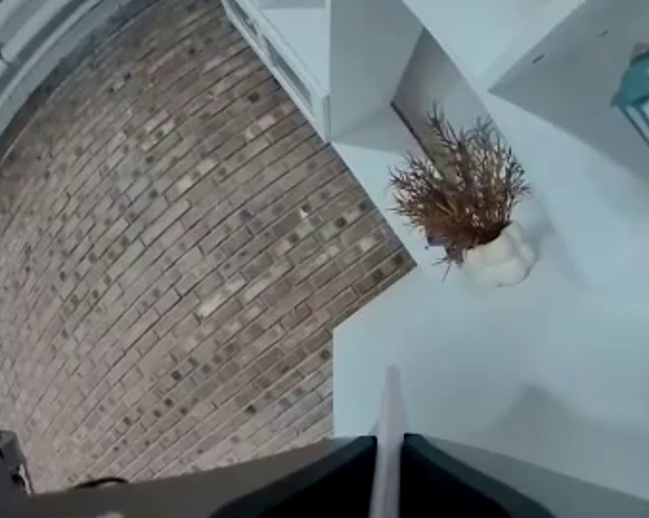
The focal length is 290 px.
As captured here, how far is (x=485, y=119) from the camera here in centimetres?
62.5

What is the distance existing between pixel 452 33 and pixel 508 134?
11.8 centimetres

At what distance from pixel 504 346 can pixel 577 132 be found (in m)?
0.26

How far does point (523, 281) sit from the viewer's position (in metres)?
0.36

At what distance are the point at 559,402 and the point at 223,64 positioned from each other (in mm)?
1437

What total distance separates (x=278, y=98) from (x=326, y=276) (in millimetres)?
709

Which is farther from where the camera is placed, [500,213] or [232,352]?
[232,352]

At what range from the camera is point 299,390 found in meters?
1.10

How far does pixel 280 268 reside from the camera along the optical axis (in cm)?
109.9

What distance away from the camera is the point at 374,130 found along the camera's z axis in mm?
939

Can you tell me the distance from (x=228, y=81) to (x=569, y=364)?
4.441 ft

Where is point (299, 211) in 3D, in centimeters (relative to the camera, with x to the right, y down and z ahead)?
(-9.3, -17.6, 109.4)

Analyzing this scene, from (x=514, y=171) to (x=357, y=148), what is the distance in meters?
0.66

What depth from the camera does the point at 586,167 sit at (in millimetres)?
228

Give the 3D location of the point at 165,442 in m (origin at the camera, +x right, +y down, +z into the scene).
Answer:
(-0.752, 0.780, 1.117)

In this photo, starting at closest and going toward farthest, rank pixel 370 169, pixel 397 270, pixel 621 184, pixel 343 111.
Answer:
pixel 621 184, pixel 343 111, pixel 370 169, pixel 397 270

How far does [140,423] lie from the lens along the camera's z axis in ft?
3.67

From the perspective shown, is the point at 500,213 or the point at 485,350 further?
the point at 500,213

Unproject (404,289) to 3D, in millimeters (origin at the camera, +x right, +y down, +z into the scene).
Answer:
(230, 87, 810)

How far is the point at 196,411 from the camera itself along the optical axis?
111.3cm

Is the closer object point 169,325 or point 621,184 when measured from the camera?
point 621,184

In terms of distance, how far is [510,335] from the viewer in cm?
28.3

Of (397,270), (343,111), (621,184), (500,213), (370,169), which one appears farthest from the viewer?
(397,270)
